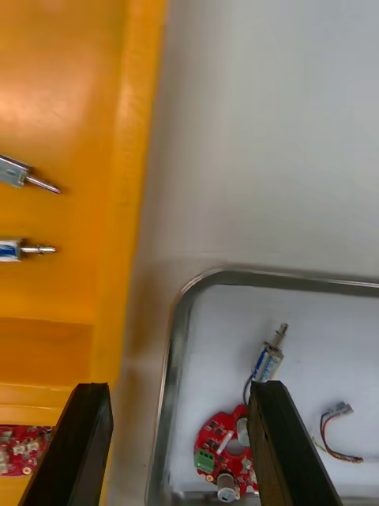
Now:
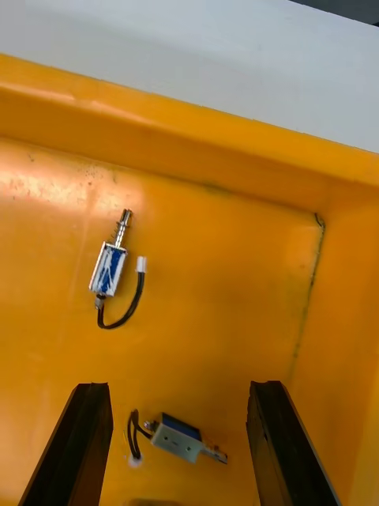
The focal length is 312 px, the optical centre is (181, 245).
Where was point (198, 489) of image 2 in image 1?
[43, 224]
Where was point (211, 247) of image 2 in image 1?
out of view
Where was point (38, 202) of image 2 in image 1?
out of view
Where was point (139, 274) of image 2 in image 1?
out of view
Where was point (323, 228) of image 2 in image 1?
out of view
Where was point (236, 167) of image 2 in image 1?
out of view
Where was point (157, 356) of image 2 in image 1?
out of view
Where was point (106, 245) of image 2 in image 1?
out of view
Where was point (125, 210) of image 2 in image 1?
out of view
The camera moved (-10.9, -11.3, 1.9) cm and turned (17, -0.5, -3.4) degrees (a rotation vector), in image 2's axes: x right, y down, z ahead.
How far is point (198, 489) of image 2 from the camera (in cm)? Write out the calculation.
In image 1: (43, 224)
Lens distortion: too large to triangulate
Depth by eye ≈ 19.8 cm
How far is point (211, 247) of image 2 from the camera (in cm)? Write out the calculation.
In image 1: out of view, so can't triangulate
Depth by eye ≈ 20.3 cm
